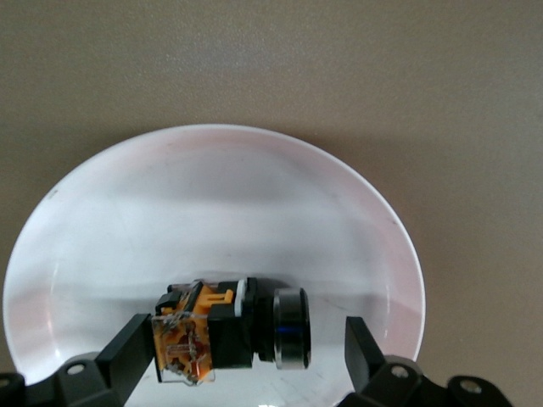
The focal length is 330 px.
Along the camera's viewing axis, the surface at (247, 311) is 14.0 centimeters out.
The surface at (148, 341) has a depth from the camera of 14.6 centimeters.
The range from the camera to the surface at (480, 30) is 13.6 centimeters.
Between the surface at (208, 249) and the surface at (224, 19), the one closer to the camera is the surface at (224, 19).
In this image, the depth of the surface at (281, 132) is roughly 14.3 centimeters.
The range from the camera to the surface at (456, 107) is 14.4 centimeters.
